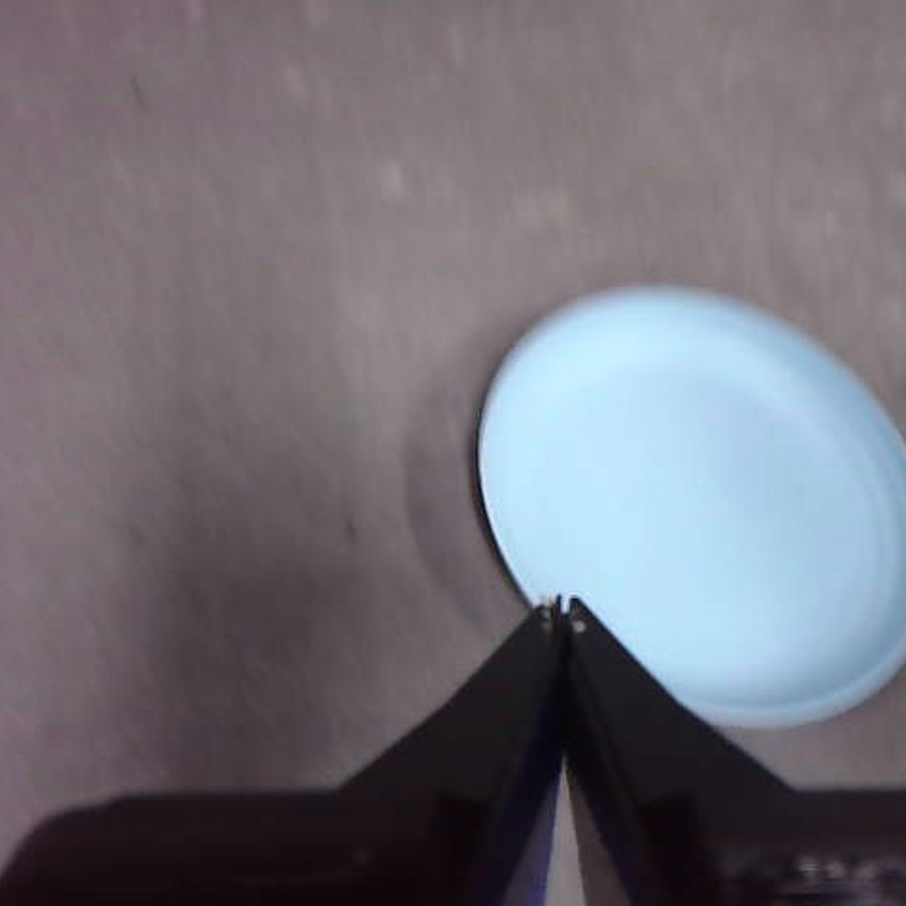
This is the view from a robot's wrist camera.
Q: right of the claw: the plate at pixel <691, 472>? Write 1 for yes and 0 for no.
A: 1
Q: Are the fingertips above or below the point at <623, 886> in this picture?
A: above
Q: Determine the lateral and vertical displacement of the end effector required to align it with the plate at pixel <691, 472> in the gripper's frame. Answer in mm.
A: right 59 millimeters, then down 71 millimeters
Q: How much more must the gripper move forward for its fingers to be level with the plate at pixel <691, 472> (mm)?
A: 243 millimeters
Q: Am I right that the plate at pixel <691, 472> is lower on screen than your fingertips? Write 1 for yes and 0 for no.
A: 0
